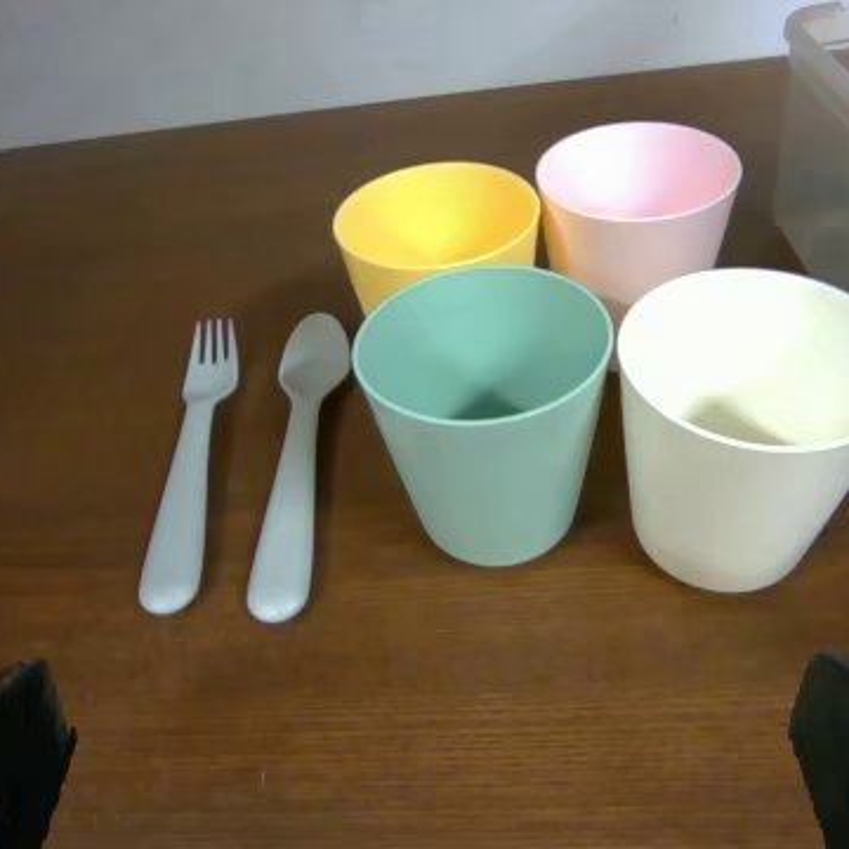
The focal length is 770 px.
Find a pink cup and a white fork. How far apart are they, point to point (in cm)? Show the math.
Pink cup: pixel (637, 180), depth ~ 32.1 cm
White fork: pixel (170, 564), depth ~ 28.4 cm
Gap in the image plane ~ 24.0 cm
Depth gap = 32.1 - 28.4 = 3.7 cm
Distance = sqrt(gap in the image plane**2 + depth gap**2) = sqrt(24.0**2 + 3.7**2) = 24.3 cm
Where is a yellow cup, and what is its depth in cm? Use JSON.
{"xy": [444, 215], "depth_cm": 31.9}
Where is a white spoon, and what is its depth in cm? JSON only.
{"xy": [312, 366], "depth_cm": 35.2}
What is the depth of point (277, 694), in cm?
24.9
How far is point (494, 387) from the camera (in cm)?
28.7
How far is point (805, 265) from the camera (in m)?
0.370
